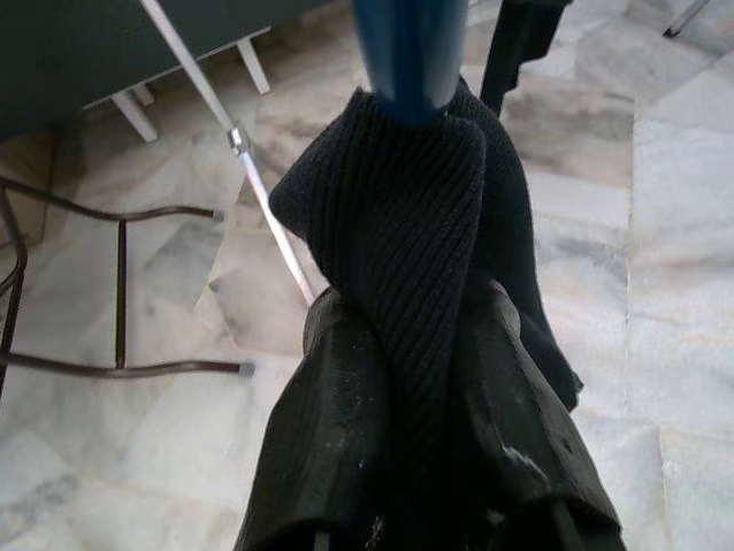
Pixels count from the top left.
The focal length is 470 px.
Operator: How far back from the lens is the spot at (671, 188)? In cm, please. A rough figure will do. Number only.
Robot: 88
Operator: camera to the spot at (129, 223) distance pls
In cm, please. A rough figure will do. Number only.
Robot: 120
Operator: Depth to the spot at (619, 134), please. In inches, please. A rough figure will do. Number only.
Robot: 39
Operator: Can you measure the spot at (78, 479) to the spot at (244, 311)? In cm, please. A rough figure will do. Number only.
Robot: 41
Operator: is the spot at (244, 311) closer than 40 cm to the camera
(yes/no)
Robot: No
